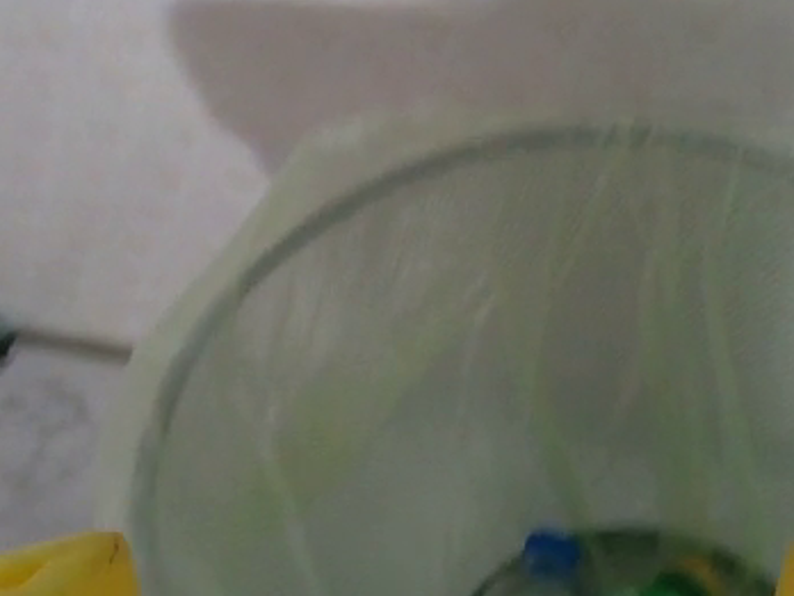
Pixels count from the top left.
To group a napkin with the blue cap seen at (551,551), which side of the photo, right or left, should it be placed on?
=> right
If the blue cap seen at (551,551) were removed, would the number of items to the left of the gripper, from the camera's view, go down?
=> no
